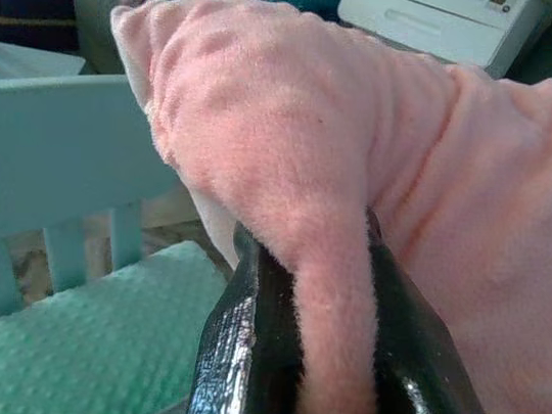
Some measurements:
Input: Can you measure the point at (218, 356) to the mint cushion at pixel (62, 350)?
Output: about 19.0 inches
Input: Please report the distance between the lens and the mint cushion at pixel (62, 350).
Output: about 18.3 inches
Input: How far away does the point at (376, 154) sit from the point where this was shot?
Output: about 4.1 inches
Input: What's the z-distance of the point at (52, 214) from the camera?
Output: about 19.2 inches
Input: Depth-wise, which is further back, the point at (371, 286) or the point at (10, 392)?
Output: the point at (10, 392)
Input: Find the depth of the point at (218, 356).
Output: about 2.4 inches
